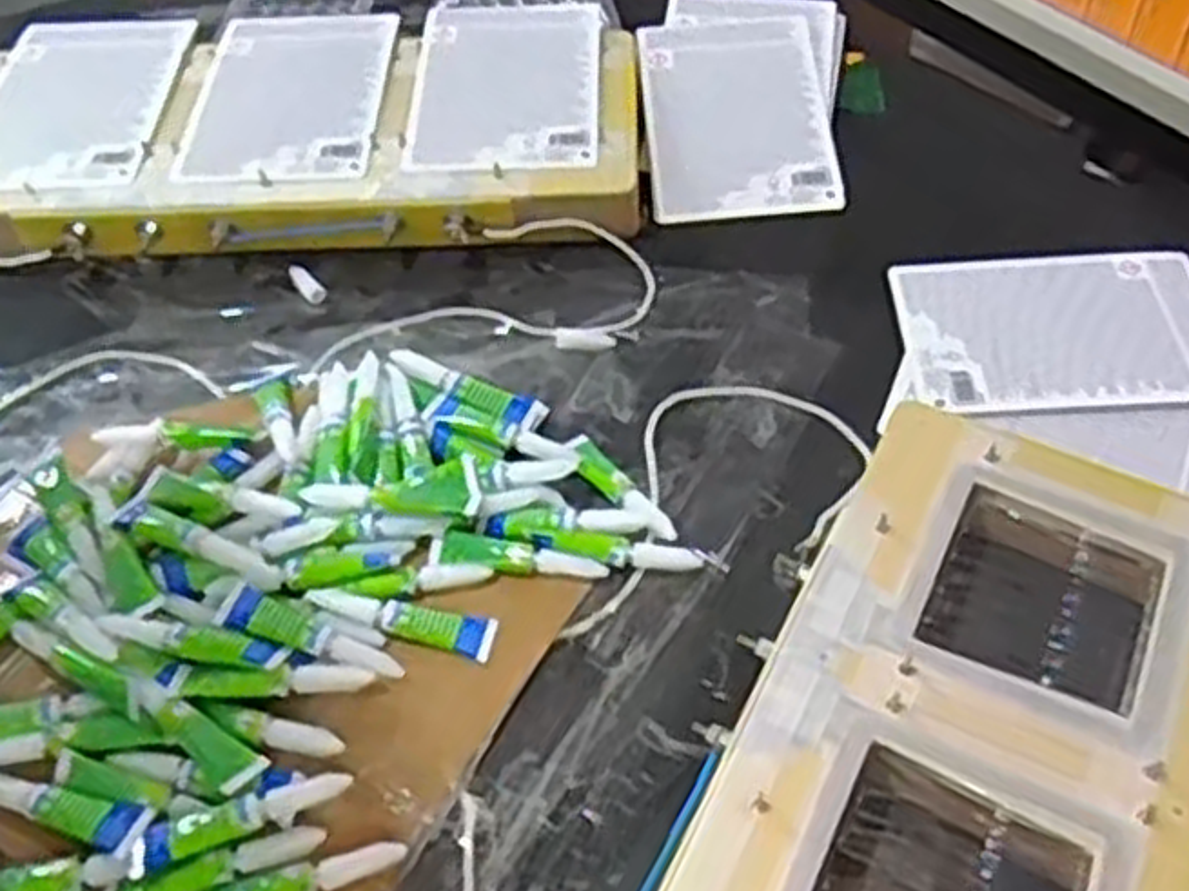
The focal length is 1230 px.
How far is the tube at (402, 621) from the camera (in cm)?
53.7
